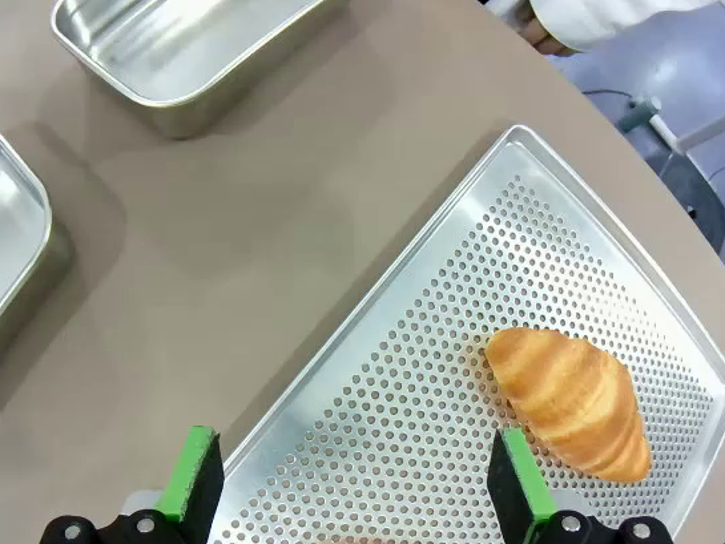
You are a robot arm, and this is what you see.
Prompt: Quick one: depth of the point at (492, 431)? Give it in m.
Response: 0.27 m

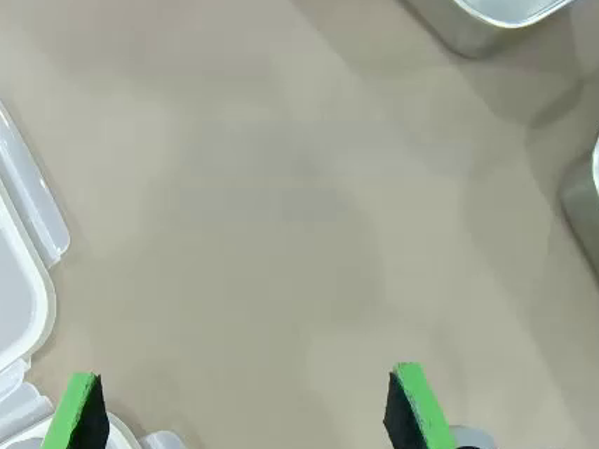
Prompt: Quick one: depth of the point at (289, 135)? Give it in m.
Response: 0.26 m

